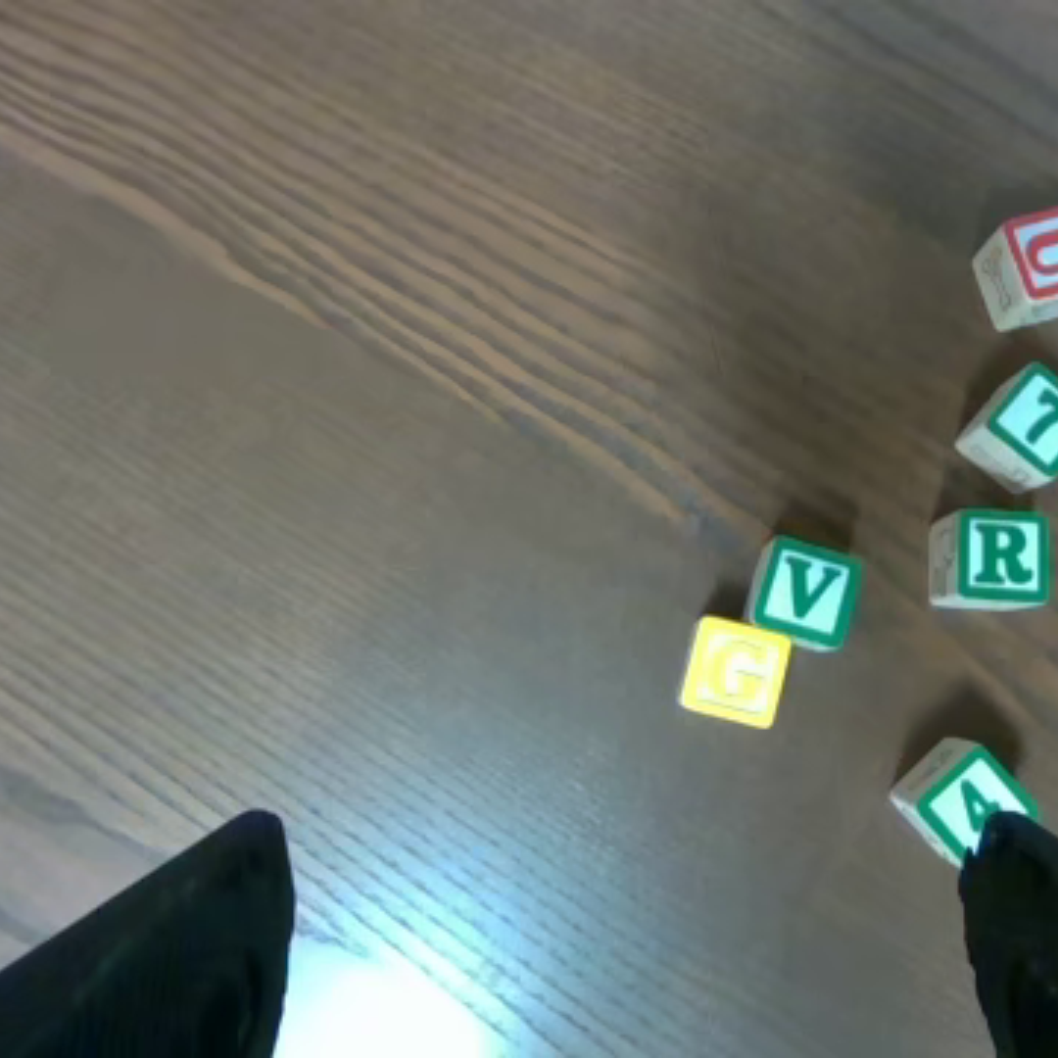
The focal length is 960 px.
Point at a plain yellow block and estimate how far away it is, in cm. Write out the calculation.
Pixel: (742, 656)
Endpoints: (688, 660), (782, 683)
Size in the image = √((782 - 688)² + (683 - 660)²) = 97 px
True size ≈ 3.1 cm
Depth = focal length · true size / size in the image = 960 · 3.1 / 97 = 30.7 cm
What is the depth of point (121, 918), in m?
0.071
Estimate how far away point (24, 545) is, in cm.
34.3
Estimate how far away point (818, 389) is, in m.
0.349
